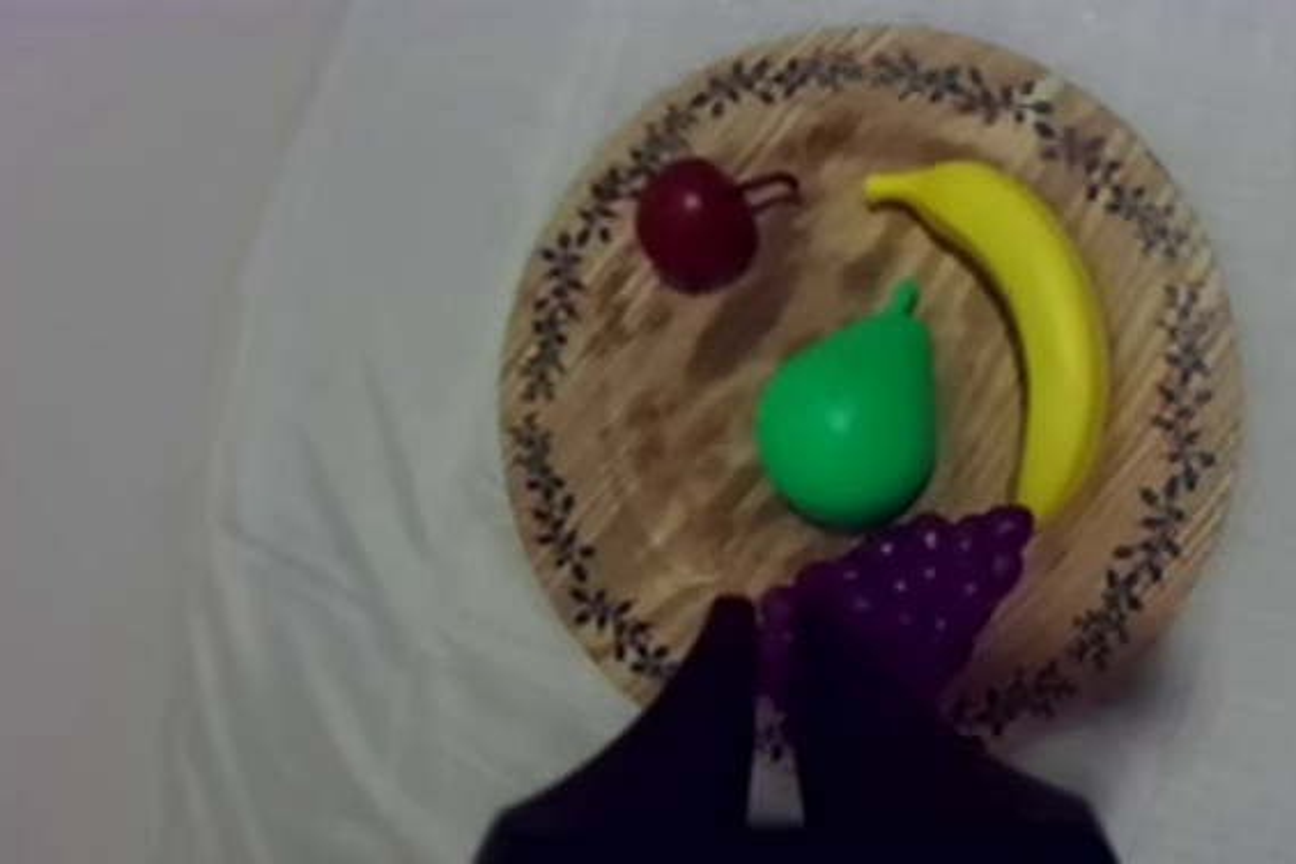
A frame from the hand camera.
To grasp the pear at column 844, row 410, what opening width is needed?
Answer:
~2.8 inches
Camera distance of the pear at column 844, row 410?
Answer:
~12.5 inches
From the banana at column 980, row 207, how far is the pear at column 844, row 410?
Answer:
~3.9 inches
